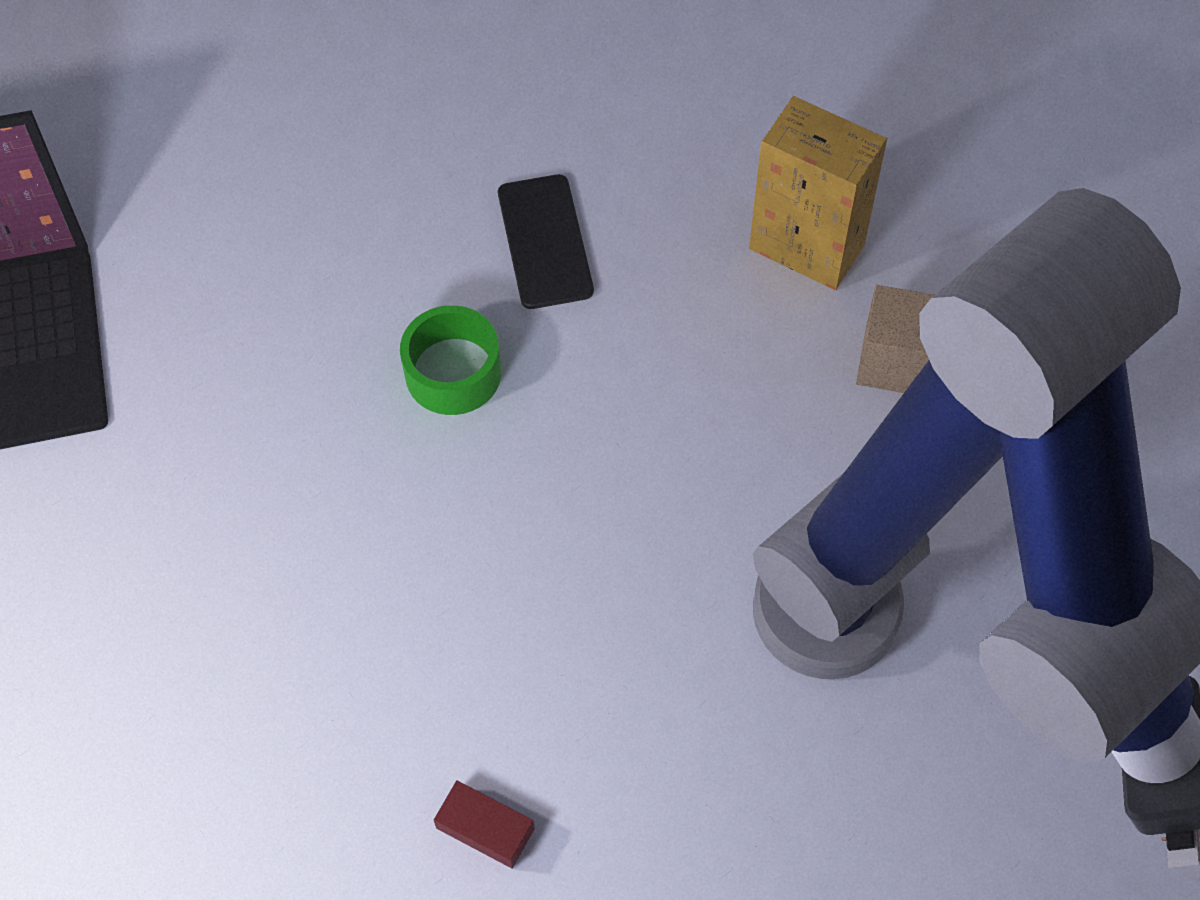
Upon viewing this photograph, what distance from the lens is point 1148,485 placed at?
1647mm

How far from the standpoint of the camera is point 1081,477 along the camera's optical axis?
1.016 meters

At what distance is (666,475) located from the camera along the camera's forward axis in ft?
5.435

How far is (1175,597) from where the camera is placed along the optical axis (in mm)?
1061

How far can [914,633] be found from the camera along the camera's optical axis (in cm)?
158.1

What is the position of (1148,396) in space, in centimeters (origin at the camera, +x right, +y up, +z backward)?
(52.1, 5.1, -169.0)

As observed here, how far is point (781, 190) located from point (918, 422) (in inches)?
22.14

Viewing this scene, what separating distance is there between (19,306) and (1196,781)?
1.171 meters

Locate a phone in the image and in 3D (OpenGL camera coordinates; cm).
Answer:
(545,241), at (-5.4, 20.7, -177.0)

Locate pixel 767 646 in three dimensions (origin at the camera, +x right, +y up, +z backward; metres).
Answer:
(0.148, -0.173, -1.567)

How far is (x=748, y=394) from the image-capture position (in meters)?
1.696

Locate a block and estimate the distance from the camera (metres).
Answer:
(484, 824), 1.477 metres

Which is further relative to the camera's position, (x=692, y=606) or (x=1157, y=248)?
(x=692, y=606)

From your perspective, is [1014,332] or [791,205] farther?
[791,205]

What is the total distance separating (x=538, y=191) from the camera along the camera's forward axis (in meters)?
1.798

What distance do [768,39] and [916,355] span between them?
0.454m

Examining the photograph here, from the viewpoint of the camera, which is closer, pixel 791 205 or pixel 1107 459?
pixel 1107 459

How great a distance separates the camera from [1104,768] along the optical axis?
152.2cm

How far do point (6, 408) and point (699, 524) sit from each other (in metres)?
0.664
